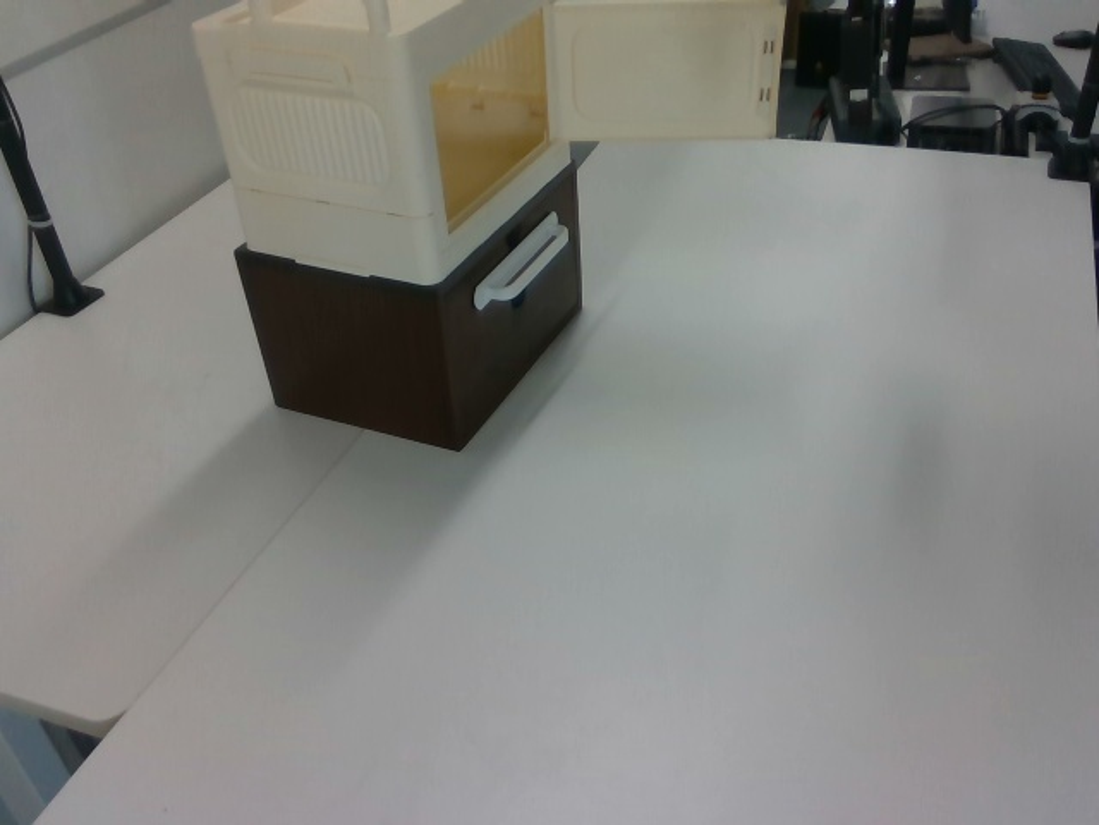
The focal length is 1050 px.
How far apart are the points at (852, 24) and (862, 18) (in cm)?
1.3
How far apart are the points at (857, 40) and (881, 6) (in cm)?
7.9
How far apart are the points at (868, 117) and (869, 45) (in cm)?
7.6
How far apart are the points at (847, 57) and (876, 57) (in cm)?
3.9
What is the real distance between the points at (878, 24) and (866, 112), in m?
0.078
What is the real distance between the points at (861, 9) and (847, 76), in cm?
6.1
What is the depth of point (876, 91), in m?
1.068
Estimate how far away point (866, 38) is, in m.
0.941
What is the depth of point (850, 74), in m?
0.966
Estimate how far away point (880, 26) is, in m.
0.973
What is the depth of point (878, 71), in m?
1.057
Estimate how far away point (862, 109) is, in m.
0.994
